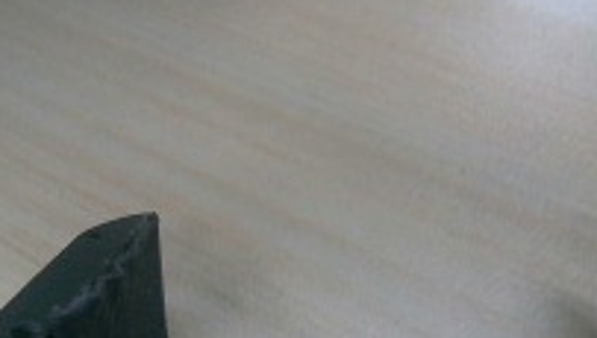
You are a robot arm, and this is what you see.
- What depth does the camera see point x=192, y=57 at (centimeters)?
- 14.6 cm
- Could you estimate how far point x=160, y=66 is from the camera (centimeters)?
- 14.5 cm
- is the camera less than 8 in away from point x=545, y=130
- yes
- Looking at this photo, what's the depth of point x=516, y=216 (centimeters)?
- 12.0 cm
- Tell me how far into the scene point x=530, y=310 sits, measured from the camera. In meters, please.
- 0.109 m
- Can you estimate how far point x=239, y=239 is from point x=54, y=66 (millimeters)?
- 63 mm
